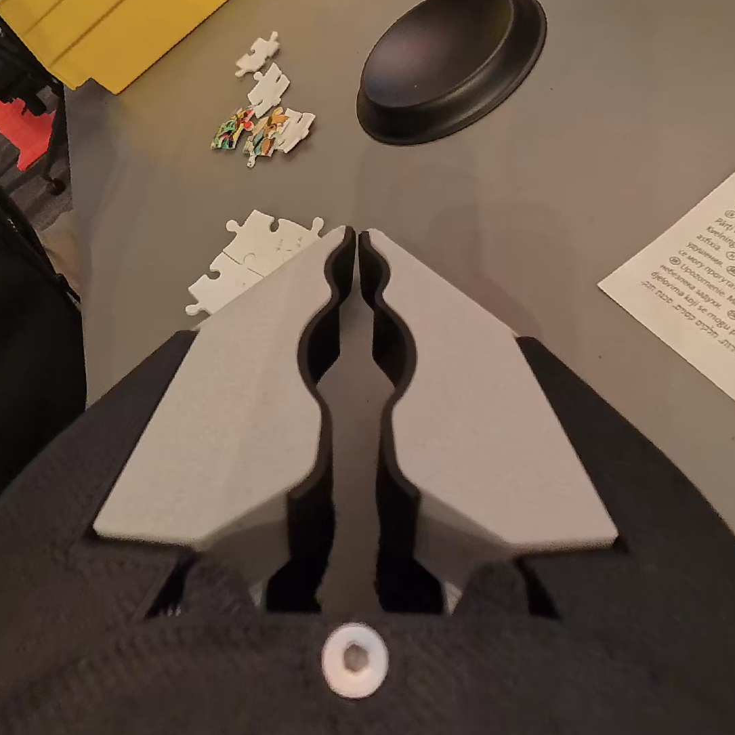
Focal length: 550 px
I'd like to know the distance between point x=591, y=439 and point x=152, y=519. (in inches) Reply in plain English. The real-world distance between point x=591, y=439 and point x=152, y=519 is approximately 2.3 inches.
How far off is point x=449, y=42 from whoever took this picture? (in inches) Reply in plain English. From where the picture was taken, point x=449, y=42 is about 8.6 inches away.
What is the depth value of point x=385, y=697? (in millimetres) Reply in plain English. The distance between the lens and point x=385, y=697 is 52 millimetres.
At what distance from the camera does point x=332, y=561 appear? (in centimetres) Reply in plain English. The camera sees point x=332, y=561 at a depth of 17.3 centimetres.
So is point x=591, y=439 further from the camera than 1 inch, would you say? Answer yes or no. yes
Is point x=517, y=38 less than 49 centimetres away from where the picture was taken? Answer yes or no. yes
